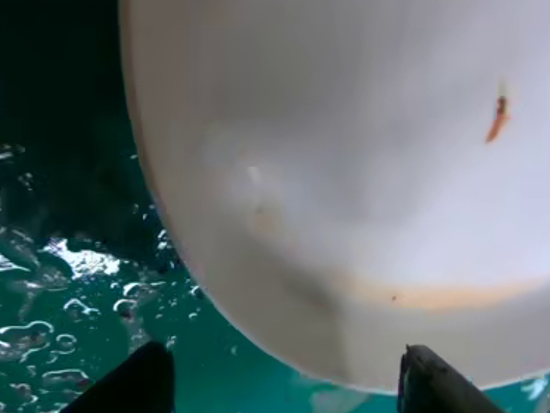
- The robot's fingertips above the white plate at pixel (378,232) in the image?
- No.
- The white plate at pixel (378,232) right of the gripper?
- Yes.
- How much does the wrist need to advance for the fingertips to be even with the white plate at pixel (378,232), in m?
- Roughly 0.037 metres ahead of the tips.
